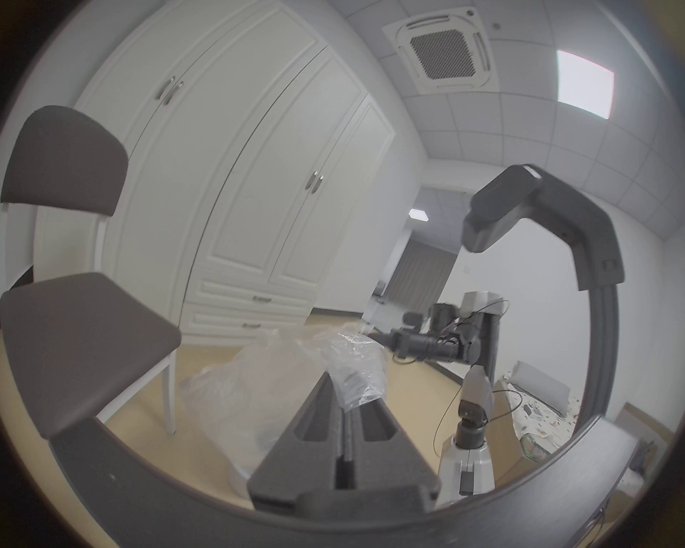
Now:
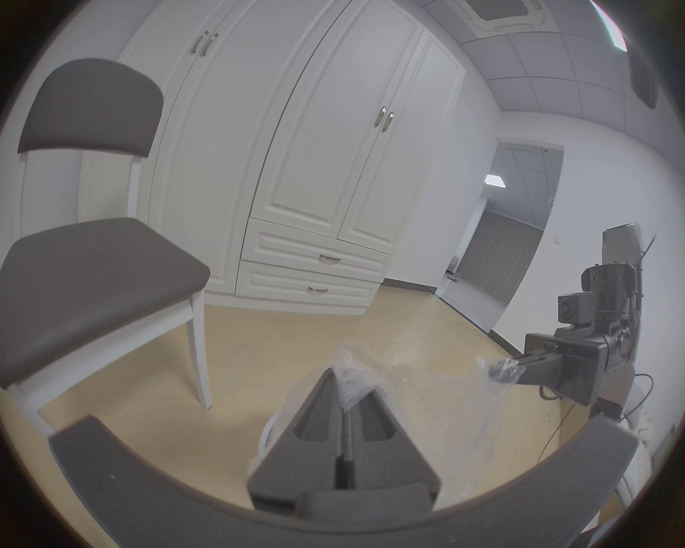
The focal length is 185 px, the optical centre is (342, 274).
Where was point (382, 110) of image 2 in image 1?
[314, 174]
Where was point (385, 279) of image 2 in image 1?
[314, 309]
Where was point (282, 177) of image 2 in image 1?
[223, 231]
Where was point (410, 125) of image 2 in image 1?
[337, 186]
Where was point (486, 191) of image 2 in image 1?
[411, 223]
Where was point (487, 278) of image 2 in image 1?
[412, 298]
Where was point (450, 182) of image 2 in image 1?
[374, 222]
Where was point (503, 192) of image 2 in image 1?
[426, 225]
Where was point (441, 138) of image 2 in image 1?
[363, 195]
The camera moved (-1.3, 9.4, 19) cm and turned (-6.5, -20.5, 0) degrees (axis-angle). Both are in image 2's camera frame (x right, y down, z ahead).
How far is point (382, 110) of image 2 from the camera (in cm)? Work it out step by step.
In image 1: (314, 174)
Lens distortion: too large to triangulate
Depth by eye ≈ 64.3 cm
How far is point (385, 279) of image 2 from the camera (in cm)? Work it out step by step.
In image 1: (314, 309)
Lens distortion: small
Without the rotation = (314, 309) rotated by (6.5, 20.5, 0) degrees = (381, 288)
Parallax in y = 288 − 279 = 9 px, too small to triangulate
Depth by eye ≈ 195.6 cm
